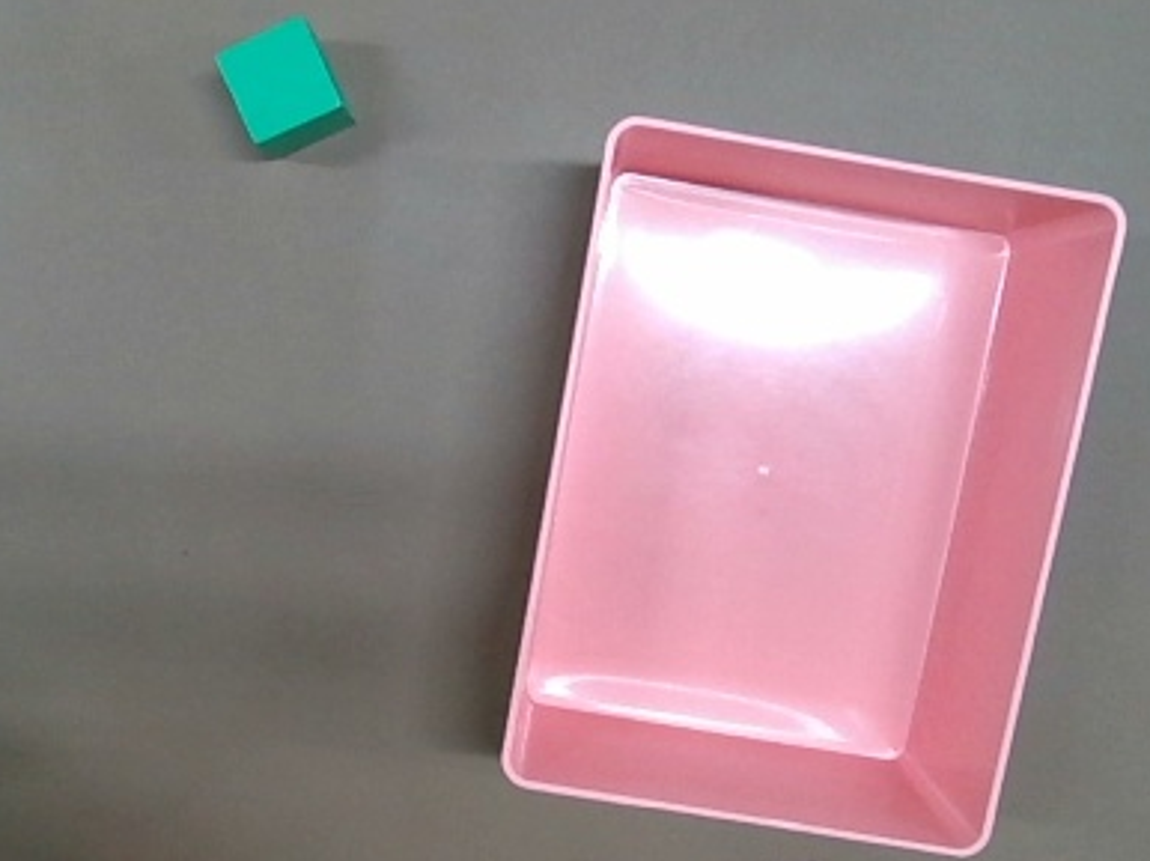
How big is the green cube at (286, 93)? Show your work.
True span ≈ 5.6 cm
Edge pixels: (258, 33), (309, 140)
Span in pixels = √((309 - 258)² + (140 - 33)²) = 119 px
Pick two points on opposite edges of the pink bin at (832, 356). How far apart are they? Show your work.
True span ≈ 25.4 cm
Edge pixels: (558, 447), (1054, 532)
Span in pixels = √((1054 - 558)² + (532 - 447)²) = 503 px
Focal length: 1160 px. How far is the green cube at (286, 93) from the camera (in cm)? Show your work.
Depth = focal length × true span / span in pixels = 1160 × 5.6 / 119 = 54.6 cm
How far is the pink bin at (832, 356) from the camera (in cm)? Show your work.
Depth = focal length × true span / span in pixels = 1160 × 25.4 / 503 = 58.6 cm
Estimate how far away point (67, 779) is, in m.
0.674
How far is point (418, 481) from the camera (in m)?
0.646
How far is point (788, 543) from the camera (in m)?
0.644
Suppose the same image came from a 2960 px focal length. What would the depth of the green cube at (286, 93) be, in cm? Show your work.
Depth = focal length × true span / span in pixels = 2960 × 5.6 / 119 = 139.3 cm
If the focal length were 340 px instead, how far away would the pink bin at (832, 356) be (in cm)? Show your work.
Depth = focal length × true span / span in pixels = 340 × 25.4 / 503 = 17.2 cm
